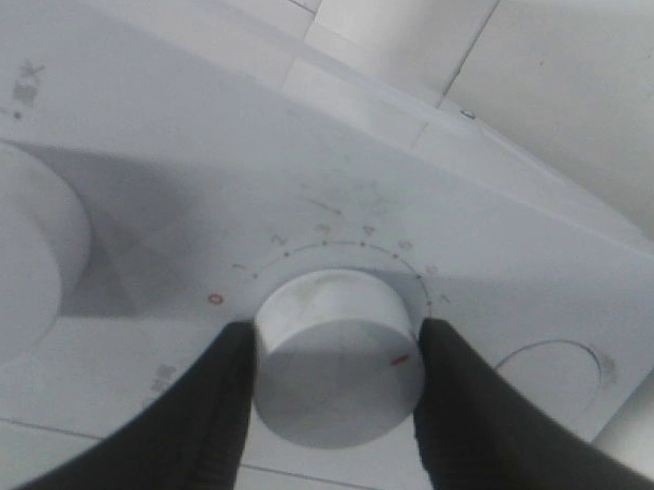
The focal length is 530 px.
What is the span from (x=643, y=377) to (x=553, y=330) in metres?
0.042

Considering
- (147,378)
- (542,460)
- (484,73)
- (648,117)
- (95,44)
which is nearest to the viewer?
(542,460)

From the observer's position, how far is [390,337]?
10.7 centimetres

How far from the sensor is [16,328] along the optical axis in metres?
0.096

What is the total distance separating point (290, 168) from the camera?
0.106 m

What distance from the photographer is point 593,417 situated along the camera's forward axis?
0.159m

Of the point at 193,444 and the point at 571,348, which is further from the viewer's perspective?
the point at 571,348

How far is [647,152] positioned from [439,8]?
0.304 meters

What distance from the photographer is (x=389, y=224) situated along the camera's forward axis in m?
0.115

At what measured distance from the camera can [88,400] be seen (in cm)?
12.5

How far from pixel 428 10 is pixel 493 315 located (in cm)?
41.9

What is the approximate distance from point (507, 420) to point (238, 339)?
0.053m

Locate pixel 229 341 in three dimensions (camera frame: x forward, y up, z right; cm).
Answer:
(10.7, -1.9, -1.9)

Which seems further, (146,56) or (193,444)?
(146,56)

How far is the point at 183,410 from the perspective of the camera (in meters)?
0.082

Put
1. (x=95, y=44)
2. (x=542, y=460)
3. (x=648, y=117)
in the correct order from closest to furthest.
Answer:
(x=542, y=460), (x=95, y=44), (x=648, y=117)

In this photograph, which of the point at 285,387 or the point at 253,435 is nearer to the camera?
the point at 285,387

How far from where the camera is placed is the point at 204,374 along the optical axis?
0.093m

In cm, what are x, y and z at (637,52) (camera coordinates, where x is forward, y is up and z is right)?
(22.9, 8.3, 13.4)

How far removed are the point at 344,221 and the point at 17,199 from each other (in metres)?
0.060

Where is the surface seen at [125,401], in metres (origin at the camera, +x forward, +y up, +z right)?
(0.129, -0.037, -0.048)

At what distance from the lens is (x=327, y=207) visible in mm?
111

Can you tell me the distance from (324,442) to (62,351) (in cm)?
6.0
